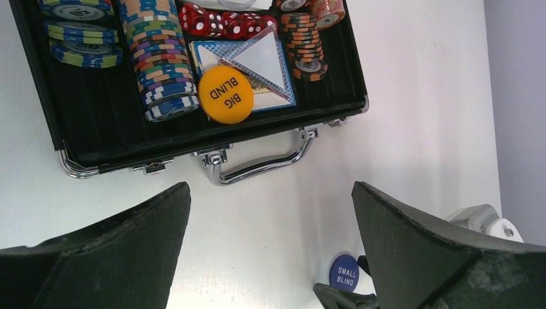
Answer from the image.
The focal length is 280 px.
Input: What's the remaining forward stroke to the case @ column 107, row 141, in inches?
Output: 2.0 inches
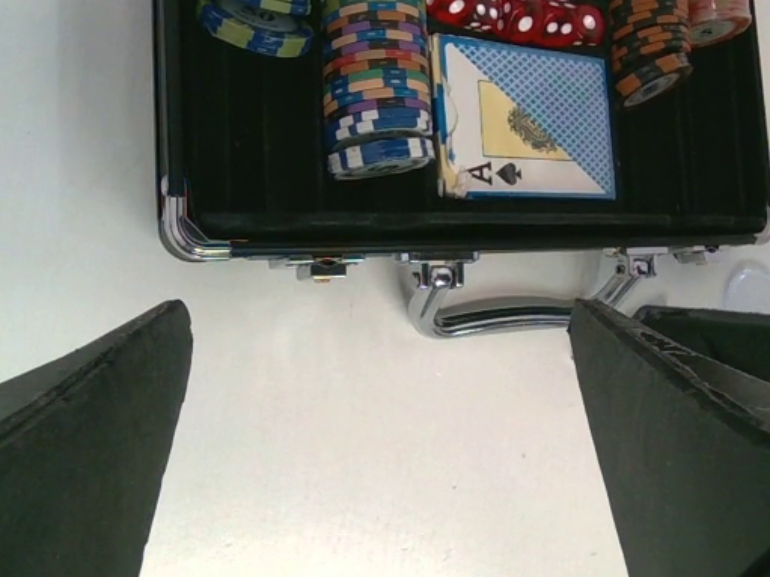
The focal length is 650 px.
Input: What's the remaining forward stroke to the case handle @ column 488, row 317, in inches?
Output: 2.8 inches
